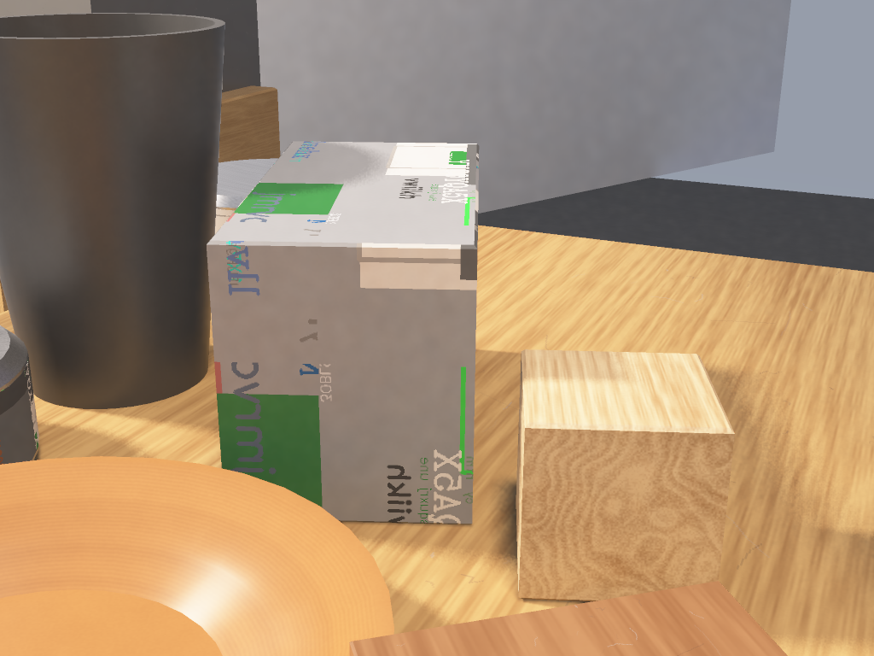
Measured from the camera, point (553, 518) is 0.243 meters away.
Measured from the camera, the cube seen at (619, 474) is 0.238 meters away.
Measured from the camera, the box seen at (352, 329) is 0.264 meters away.
